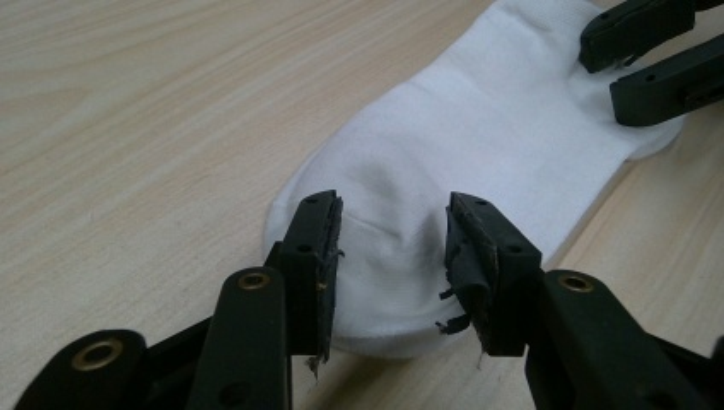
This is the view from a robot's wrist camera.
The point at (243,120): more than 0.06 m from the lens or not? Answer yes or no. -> yes
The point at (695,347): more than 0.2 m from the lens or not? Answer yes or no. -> no
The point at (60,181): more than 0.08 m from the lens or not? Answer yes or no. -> yes
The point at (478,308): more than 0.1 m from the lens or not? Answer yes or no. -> no
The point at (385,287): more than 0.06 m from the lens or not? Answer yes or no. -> yes
